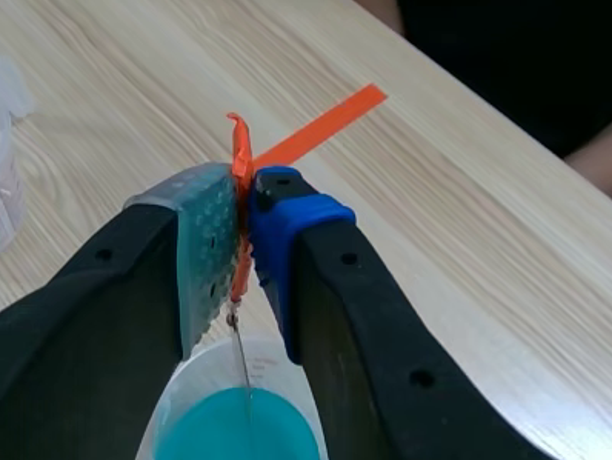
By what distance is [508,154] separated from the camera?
0.48 metres

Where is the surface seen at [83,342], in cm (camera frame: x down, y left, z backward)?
(1.4, 2.8, -7.6)

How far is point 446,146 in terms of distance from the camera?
473 mm

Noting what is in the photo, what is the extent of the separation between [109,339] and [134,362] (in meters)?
0.01

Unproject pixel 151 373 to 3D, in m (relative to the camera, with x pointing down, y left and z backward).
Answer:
(0.023, 0.025, -0.099)

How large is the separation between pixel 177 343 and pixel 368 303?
0.04 metres

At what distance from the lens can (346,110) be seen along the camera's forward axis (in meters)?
0.48

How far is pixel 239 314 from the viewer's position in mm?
386

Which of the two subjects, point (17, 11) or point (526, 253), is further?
point (17, 11)

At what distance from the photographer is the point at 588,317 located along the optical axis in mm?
415

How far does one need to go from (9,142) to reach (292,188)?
11.14 inches

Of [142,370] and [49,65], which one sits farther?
[49,65]

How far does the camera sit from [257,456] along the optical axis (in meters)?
0.32

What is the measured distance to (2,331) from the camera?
7.0cm

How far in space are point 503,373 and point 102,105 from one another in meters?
0.34

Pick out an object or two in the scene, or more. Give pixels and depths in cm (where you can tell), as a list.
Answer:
- tag [243, 160]
- blue cup [236, 446]: 32.1 cm

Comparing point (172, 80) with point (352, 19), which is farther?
point (352, 19)

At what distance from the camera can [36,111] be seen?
1.466ft
